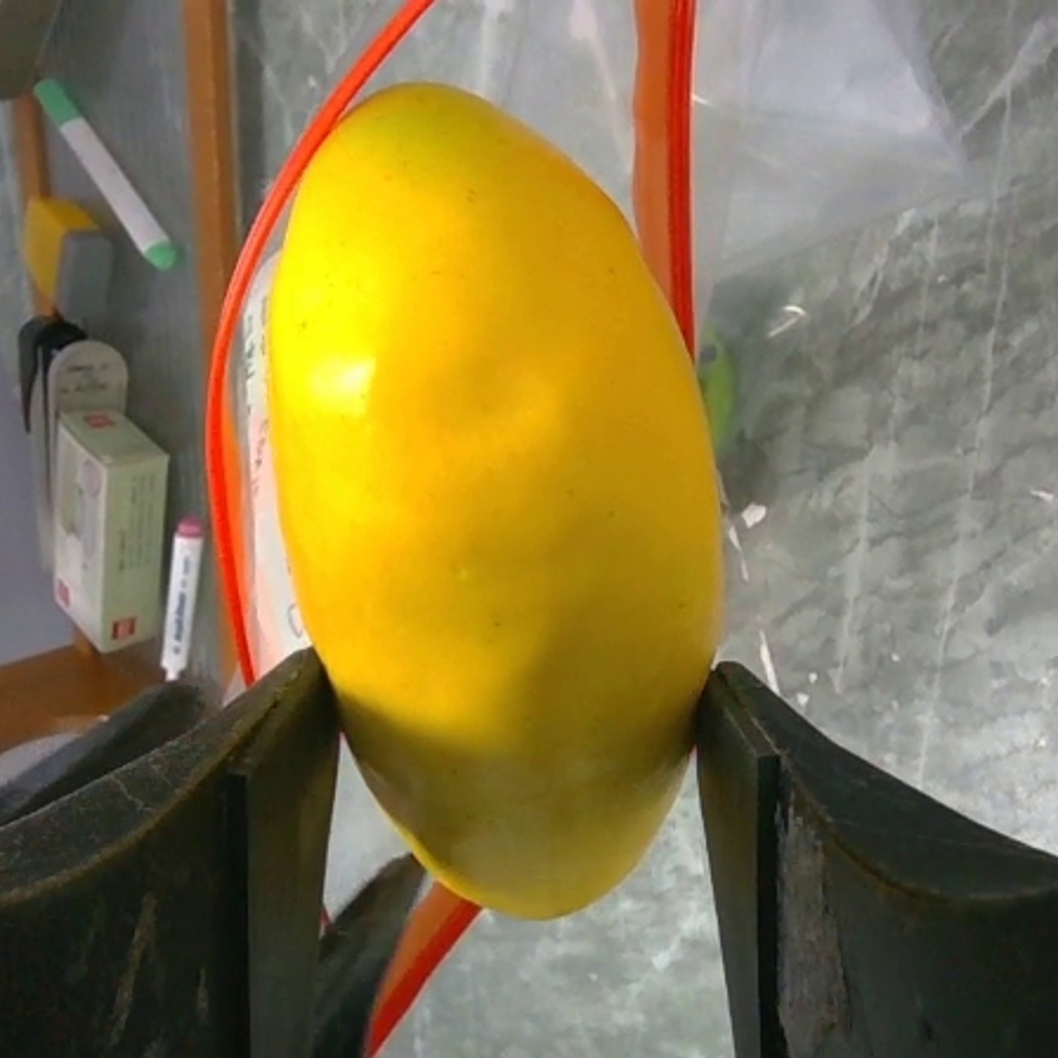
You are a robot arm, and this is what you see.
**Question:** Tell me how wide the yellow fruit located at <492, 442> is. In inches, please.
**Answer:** about 1.9 in

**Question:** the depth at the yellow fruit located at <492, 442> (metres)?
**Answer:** about 0.099 m

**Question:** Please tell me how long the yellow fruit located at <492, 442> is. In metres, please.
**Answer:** about 0.104 m

